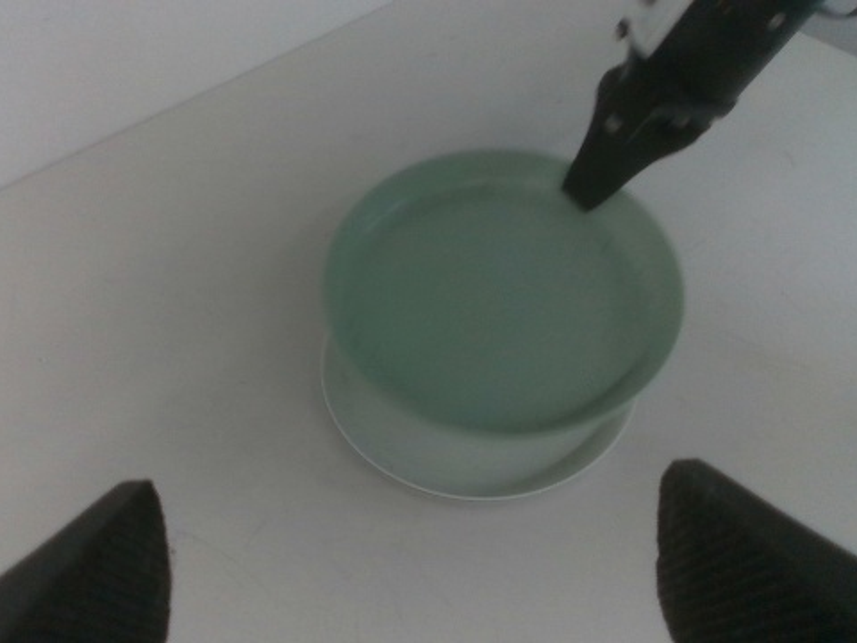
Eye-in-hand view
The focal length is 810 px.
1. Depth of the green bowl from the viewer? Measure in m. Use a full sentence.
From the viewpoint of this photo, the green bowl is 0.446 m away.
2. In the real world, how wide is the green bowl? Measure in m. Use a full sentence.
The real width of the green bowl is roughly 0.177 m.
